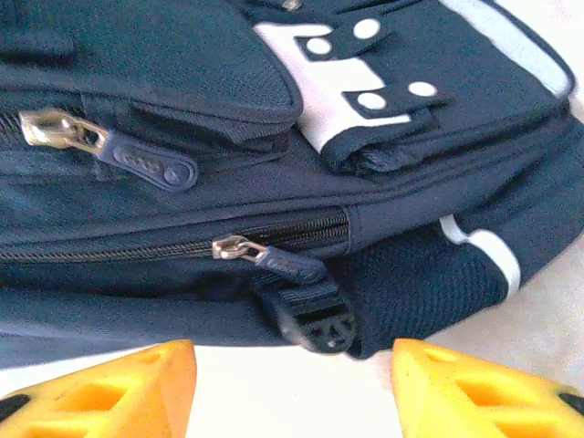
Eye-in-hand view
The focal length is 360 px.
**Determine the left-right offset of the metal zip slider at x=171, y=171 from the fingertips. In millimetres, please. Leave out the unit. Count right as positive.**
-41

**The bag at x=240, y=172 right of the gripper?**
No.

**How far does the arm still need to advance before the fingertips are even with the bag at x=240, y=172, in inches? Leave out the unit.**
2.6

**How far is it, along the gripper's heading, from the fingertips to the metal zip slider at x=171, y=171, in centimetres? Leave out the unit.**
4.7

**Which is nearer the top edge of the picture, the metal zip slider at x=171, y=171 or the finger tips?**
The metal zip slider at x=171, y=171.

